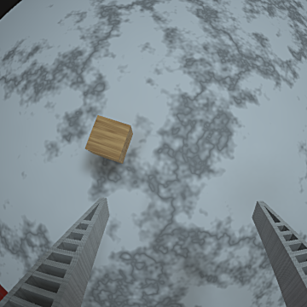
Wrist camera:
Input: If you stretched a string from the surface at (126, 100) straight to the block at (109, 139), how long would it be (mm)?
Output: 56 millimetres
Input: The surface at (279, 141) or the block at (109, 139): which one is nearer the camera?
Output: the block at (109, 139)
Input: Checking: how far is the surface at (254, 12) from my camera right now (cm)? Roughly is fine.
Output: 23 centimetres
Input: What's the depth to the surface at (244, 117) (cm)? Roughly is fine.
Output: 20 centimetres
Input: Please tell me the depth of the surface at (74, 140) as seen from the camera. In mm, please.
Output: 191 millimetres
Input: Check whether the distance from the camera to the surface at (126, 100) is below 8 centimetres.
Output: no
